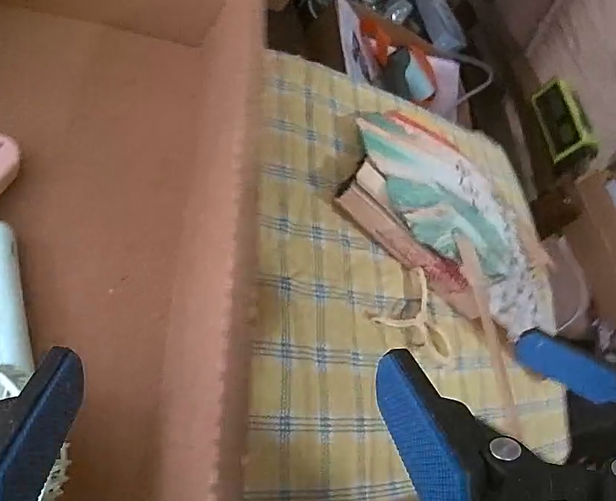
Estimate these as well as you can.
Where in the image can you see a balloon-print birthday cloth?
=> No balloon-print birthday cloth in view
I'd like the distance from the camera to the open cardboard box seen at 112,169.
=> 28.4 centimetres
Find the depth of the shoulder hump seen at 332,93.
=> Not in view
quick check: point 42,170 or point 468,461 closer to cam?
=> Point 468,461
